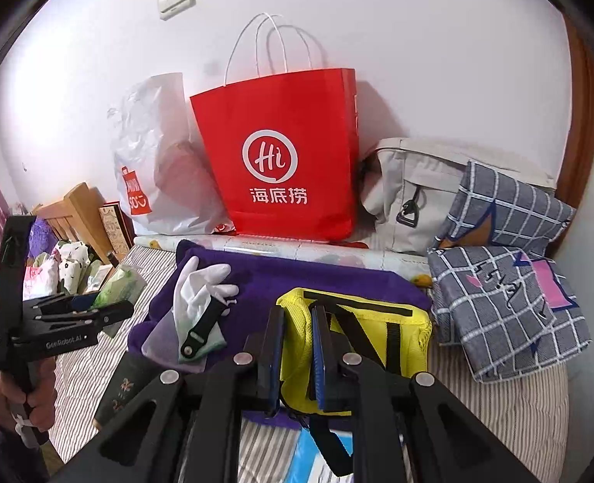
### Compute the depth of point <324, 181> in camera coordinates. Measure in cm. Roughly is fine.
33 centimeters.

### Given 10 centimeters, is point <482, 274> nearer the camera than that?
No.

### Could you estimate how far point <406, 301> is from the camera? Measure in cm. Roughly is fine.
26 centimeters.

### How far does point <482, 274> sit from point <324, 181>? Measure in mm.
255 millimeters.

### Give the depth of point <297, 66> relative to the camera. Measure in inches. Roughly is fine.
13 inches.

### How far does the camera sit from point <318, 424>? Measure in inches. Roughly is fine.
4 inches.

